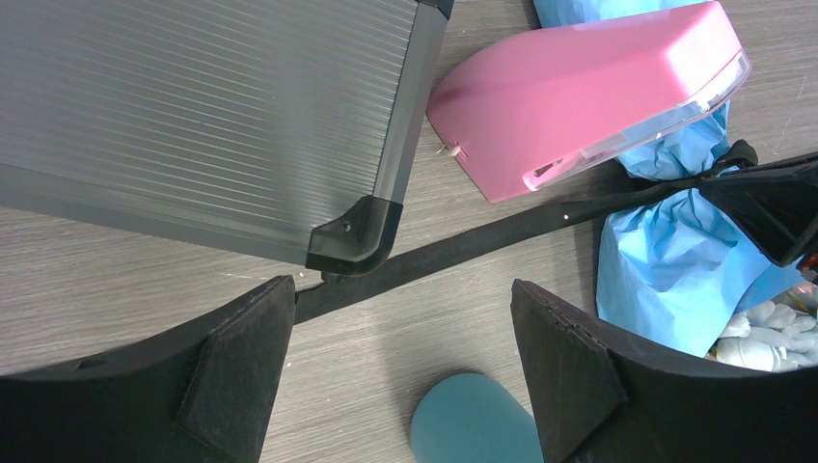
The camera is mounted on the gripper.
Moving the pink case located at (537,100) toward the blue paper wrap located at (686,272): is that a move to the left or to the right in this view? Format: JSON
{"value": "right"}
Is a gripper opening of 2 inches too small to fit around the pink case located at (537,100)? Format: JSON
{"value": true}
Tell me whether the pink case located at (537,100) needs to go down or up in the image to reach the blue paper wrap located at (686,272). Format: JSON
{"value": "down"}
